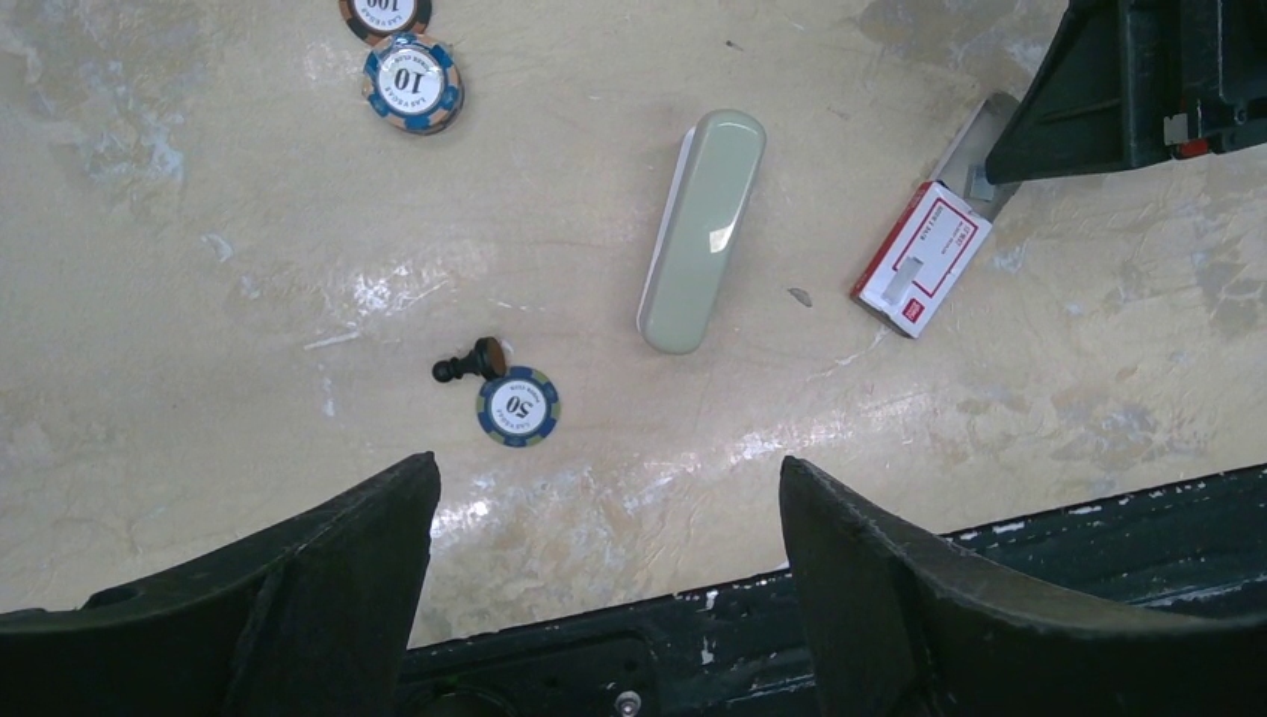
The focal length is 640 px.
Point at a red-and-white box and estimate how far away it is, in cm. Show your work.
Position in the image: (939, 232)
Edges: (882, 314), (962, 200)
Span in pixels = √((962 - 882)² + (314 - 200)²) = 139 px
True span ≈ 6.9 cm
Depth = focal length · true span / span in pixels = 640 · 6.9 / 139 = 31.8 cm
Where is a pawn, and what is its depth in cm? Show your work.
Position in the image: (481, 362)
Edges: (442, 360), (505, 358)
Span in pixels = √((505 - 442)² + (360 - 358)²) = 63 px
True span ≈ 3.0 cm
Depth = focal length · true span / span in pixels = 640 · 3.0 / 63 = 30.5 cm
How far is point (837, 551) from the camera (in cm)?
10.7
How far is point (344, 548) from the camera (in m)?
0.10
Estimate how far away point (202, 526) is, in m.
0.31
